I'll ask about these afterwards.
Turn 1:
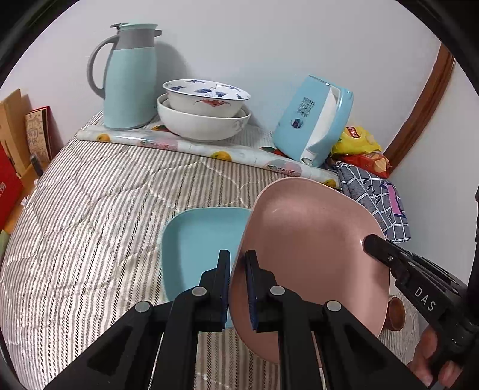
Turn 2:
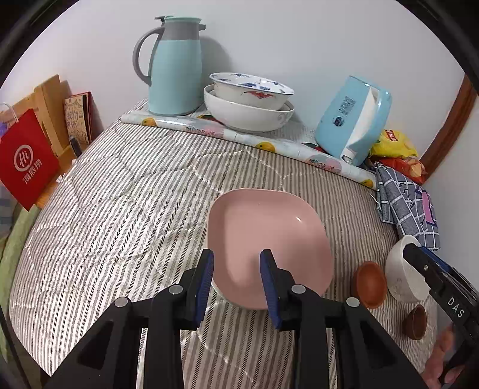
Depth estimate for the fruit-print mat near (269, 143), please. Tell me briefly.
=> The camera is 12.8 inches from the fruit-print mat near (269, 143).
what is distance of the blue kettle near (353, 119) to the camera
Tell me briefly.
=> 11.4 inches, roughly.
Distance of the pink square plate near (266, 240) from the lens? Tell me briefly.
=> Approximately 8.6 inches.
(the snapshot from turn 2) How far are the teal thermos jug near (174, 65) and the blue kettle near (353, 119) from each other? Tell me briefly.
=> Straight line: 15.0 inches.
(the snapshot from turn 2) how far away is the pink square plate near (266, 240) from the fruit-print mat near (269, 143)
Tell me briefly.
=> It comes to 7.6 inches.
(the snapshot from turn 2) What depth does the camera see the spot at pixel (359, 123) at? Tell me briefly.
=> The spot at pixel (359, 123) sits about 11.1 inches away.
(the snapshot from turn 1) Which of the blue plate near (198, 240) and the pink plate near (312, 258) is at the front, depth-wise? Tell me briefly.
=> I'd say the pink plate.
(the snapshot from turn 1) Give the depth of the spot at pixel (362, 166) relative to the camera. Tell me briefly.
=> About 16.1 inches.
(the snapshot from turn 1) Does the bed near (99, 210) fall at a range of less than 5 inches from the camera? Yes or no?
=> No.
